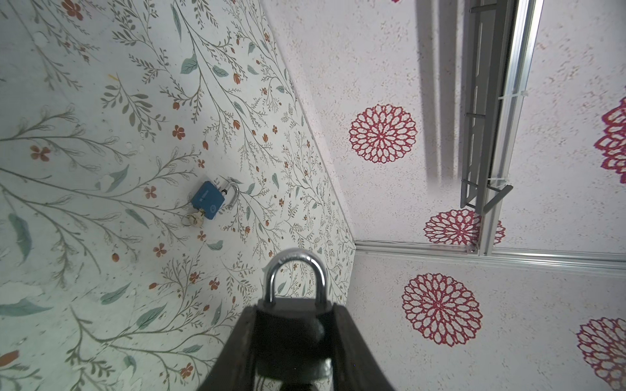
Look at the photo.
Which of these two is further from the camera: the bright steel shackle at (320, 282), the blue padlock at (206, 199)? the blue padlock
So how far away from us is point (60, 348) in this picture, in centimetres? approx. 18.1 centimetres
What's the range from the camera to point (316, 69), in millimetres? approx. 538 millimetres
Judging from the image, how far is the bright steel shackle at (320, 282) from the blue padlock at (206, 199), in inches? approx. 9.4 inches
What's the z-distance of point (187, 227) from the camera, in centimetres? approx. 28.2 centimetres
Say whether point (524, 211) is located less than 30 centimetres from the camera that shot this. no
